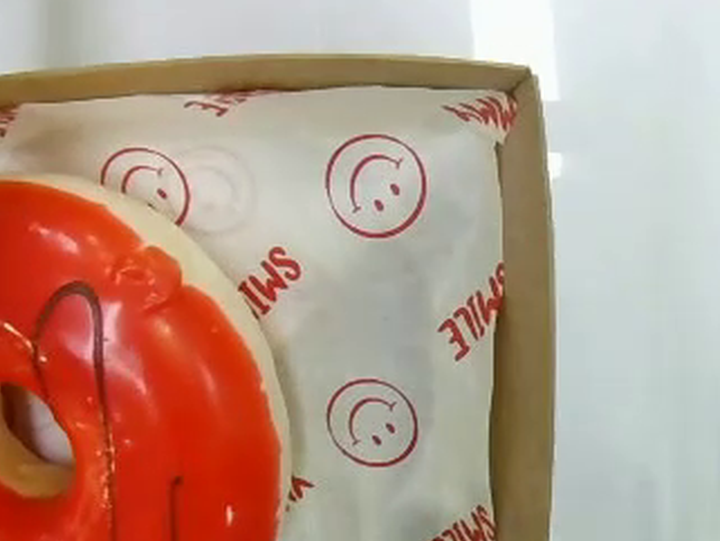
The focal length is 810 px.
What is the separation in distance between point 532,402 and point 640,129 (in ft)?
0.167

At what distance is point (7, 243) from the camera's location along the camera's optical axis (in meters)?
0.121

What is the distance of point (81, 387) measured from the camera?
120 mm

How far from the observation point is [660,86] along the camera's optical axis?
13.2 cm

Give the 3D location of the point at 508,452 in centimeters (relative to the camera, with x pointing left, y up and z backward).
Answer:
(-2.6, -3.1, -13.7)

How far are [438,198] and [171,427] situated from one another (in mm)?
59

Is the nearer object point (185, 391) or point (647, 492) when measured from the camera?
point (185, 391)

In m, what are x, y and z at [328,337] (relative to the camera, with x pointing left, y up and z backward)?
(0.006, -0.012, -0.147)

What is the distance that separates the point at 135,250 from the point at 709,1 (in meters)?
0.104

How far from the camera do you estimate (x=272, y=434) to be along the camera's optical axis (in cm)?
12.9

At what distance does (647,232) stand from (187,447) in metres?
0.085

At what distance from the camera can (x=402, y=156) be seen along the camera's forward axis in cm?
13.9

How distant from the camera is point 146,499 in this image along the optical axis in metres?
0.121

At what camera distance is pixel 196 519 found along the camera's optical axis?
4.84 inches

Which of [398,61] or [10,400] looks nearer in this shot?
[398,61]

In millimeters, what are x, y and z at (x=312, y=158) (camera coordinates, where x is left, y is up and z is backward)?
(8, 20, -142)

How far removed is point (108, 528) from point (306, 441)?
0.140 feet

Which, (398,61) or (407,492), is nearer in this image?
(398,61)

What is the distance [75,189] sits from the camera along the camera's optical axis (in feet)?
0.421

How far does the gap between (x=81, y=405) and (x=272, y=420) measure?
0.102ft

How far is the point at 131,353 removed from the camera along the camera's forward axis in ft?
0.388
